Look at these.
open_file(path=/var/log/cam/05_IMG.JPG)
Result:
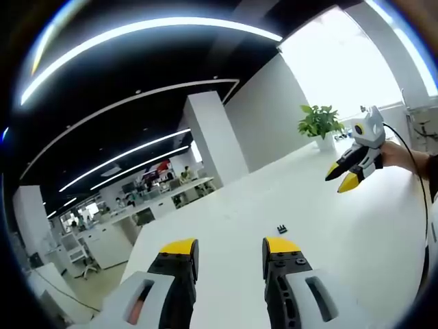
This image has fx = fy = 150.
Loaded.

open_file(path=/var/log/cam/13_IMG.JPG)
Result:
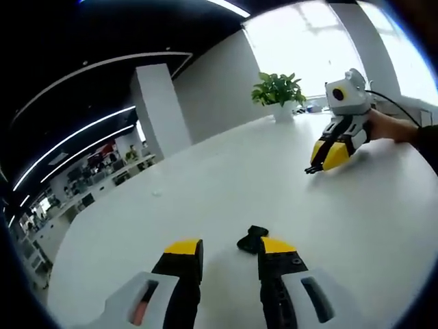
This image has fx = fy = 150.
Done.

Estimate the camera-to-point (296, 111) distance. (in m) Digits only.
1.16
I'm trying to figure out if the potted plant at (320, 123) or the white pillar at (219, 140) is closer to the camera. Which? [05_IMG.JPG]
potted plant
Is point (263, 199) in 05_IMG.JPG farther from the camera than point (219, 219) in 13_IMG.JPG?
Yep
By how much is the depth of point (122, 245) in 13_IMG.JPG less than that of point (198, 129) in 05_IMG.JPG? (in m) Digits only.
2.90
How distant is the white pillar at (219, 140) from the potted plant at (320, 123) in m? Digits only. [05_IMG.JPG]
2.45
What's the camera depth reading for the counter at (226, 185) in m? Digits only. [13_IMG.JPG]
0.27
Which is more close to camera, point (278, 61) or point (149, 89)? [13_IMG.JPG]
point (278, 61)
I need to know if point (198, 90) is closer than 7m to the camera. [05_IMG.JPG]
Yep
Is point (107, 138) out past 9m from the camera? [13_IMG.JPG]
Nope
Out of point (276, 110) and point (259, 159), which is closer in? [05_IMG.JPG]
point (276, 110)
